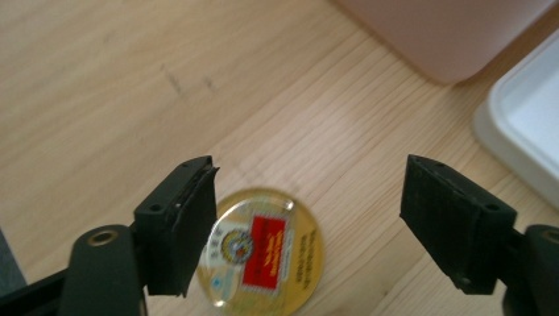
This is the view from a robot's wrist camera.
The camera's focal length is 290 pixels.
Out of the round gold tin @ [269, 253] and the spot at [289, 169], the one further from the camera is the spot at [289, 169].
Out of the spot at [302, 149] and the spot at [247, 274], the one further from the camera is the spot at [302, 149].
Between the round gold tin @ [269, 253] and the spot at [289, 169], the distance is 6.0 cm.
The z-distance from the camera to the spot at [301, 159] is 19.2 cm.
